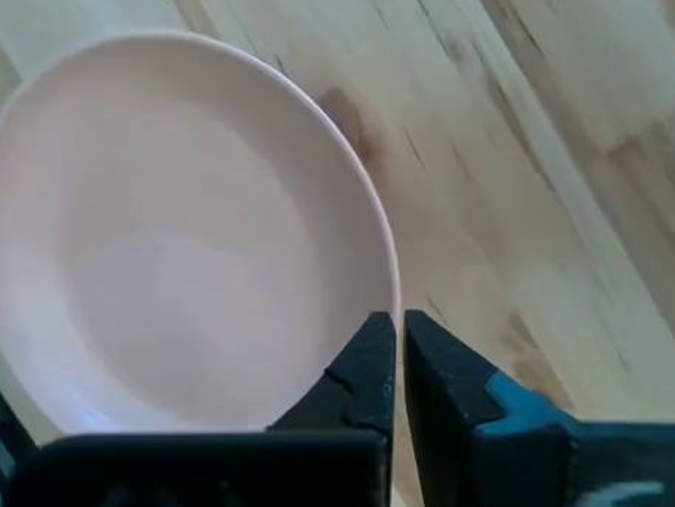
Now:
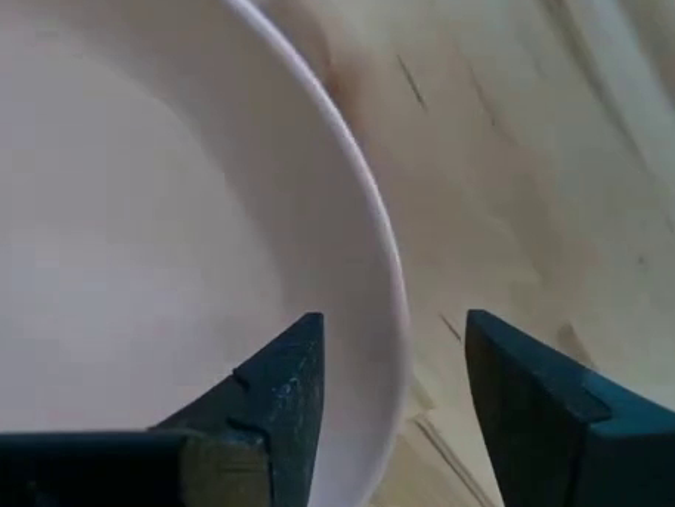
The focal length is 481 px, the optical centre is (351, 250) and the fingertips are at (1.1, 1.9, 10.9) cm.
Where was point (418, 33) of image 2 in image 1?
[416, 116]
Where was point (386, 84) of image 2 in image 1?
[397, 149]
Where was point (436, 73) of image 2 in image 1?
[428, 142]
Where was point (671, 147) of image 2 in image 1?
[579, 196]
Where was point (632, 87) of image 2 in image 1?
[553, 158]
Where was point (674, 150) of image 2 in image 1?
[581, 198]
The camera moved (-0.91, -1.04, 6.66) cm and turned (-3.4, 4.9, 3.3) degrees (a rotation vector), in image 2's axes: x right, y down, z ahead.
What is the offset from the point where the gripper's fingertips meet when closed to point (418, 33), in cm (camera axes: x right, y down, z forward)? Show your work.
Same point in image 1: (416, 116)
Lens distortion: small
Corrected for the turn = (416, 116) rotated by (3.4, -4.9, -3.3) degrees = (367, 83)
Parallax in x = 367 - 418 = -51 px
Pixels from centre = 367 - 351 = 16 px
Depth = (focal length * move right - pixels from centre * move ahead) / parallax = (481 * (-0.91) - 16 * 6.66) / (-51) = (-437.71 - 106.56) / (-51) = -544.27 / (-51) = 10.7 cm
Right of the camera = (x - centre x) * depth / focal length = (418 - 351) * 10.7 / 481 = 1.5 cm
Down from the camera = (y - centre y) * depth / focal length = (33 - 250) * 10.7 / 481 = -4.8 cm
Offset = (right, down, depth) - fingertips = (1.5, -4.8, 10.7) - (1.1, 1.9, 10.9) = (0.4, -6.7, -0.2) cm
Between the fingers? no
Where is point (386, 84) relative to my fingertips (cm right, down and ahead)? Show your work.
Same point in image 1: (397, 149)
Lens distortion: small
Corrected for the turn = (397, 149) rotated by (3.4, -4.9, -3.3) degrees = (349, 118)
Parallax in x = 349 - 386 = -37 px
Pixels from centre = 349 - 351 = -2 px
Depth = (focal length * move right - pixels from centre * move ahead) / parallax = (481 * (-0.91) - (-2) * 6.66) / (-37) = (-437.71 - (-13.32)) / (-37) = -424.39 / (-37) = 11.5 cm
Right of the camera = (x - centre x) * depth / focal length = (386 - 351) * 11.5 / 481 = 0.8 cm
Down from the camera = (y - centre y) * depth / focal length = (84 - 250) * 11.5 / 481 = -4.0 cm
Offset = (right, down, depth) - fingertips = (0.8, -4.0, 11.5) - (1.1, 1.9, 10.9) = (-0.3, -5.9, 0.6) cm
Between the fingers? no
